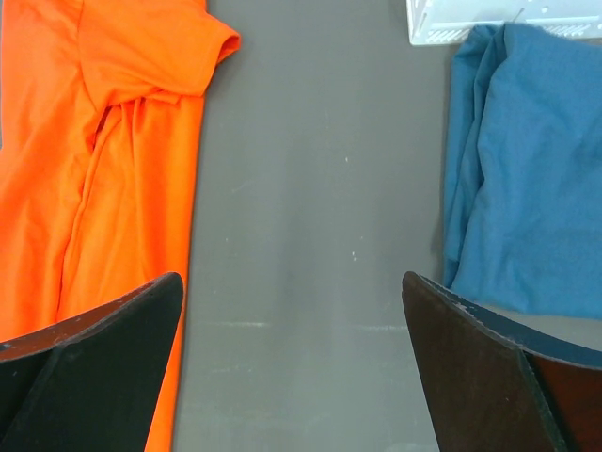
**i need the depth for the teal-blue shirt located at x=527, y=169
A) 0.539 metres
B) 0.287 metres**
B

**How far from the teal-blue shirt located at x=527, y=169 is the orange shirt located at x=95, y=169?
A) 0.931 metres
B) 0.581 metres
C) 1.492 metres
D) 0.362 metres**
D

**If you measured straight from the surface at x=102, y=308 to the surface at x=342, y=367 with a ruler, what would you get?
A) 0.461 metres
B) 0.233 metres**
B

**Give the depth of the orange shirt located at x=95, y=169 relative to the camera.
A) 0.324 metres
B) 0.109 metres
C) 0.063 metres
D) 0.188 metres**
A

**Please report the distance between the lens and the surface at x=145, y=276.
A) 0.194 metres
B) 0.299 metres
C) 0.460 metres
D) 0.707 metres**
B

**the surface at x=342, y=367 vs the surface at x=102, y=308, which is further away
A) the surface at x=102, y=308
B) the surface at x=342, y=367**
B

